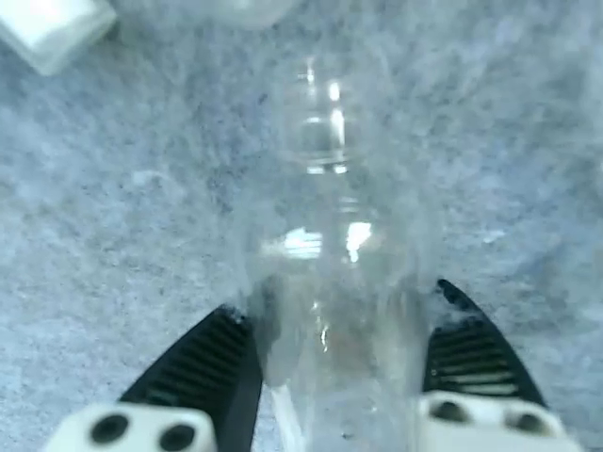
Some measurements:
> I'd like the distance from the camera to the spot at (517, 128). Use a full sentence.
The distance from the camera to the spot at (517, 128) comes out to 0.080 meters.
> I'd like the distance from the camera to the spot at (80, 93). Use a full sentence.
The distance from the camera to the spot at (80, 93) comes out to 0.095 meters.
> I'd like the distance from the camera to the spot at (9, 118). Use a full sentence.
The distance from the camera to the spot at (9, 118) comes out to 0.104 meters.
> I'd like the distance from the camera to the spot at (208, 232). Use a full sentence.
The distance from the camera to the spot at (208, 232) comes out to 0.117 meters.
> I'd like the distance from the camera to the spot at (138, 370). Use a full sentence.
The distance from the camera to the spot at (138, 370) comes out to 0.184 meters.
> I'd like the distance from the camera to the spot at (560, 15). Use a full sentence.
The distance from the camera to the spot at (560, 15) comes out to 0.066 meters.
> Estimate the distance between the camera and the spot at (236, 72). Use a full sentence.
Along the camera's viewing axis, the spot at (236, 72) is 0.084 meters out.
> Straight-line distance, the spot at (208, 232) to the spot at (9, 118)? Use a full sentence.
distance from the spot at (208, 232) to the spot at (9, 118) is roughly 0.055 meters
